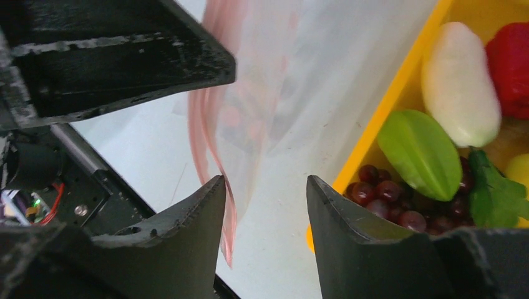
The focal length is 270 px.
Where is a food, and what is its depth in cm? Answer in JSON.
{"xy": [461, 104], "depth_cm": 24.8}
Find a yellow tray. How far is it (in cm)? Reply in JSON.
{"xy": [483, 15], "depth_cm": 30.7}
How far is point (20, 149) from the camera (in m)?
0.313
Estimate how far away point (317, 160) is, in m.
0.317
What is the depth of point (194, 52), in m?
0.110
